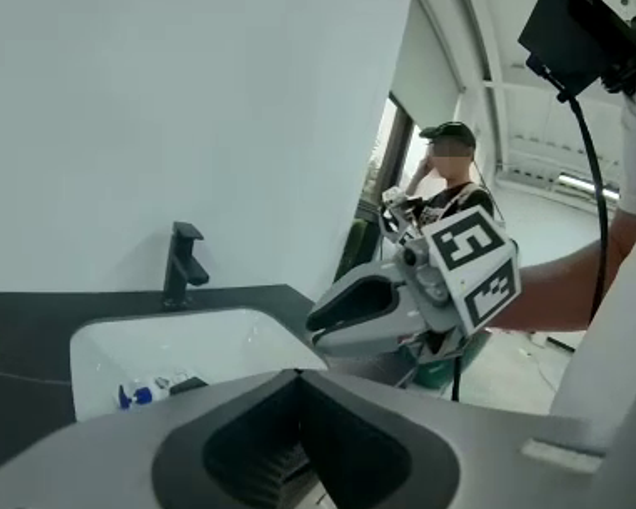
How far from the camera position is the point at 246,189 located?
0.622m

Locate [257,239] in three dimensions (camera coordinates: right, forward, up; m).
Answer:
(-0.171, 0.705, 0.043)

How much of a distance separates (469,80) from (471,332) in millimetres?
2529

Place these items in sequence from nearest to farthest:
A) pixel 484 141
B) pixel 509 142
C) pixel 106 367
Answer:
1. pixel 106 367
2. pixel 484 141
3. pixel 509 142

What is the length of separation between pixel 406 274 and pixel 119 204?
0.529 metres

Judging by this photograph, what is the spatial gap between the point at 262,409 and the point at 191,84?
598 millimetres

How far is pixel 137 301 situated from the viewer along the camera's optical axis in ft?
1.518

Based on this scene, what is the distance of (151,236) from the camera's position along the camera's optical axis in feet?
1.592

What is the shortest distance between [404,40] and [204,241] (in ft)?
5.012

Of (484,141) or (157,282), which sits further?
(484,141)

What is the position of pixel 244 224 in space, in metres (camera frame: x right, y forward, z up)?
(-0.197, 0.655, 0.081)

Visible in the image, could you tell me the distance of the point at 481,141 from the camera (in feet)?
8.033

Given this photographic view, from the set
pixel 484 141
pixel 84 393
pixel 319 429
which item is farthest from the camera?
pixel 484 141

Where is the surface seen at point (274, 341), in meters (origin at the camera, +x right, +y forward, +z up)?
(-0.100, 0.565, -0.204)

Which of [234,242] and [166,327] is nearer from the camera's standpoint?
[166,327]

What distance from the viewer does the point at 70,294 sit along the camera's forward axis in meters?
0.378

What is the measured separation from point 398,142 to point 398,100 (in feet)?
0.964

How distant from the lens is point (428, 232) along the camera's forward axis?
0.792ft

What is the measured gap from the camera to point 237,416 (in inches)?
2.64

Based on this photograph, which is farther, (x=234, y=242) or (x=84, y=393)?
(x=234, y=242)

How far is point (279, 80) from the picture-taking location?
0.574 m

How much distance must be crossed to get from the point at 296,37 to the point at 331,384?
2.586ft

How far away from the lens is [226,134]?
0.531 metres
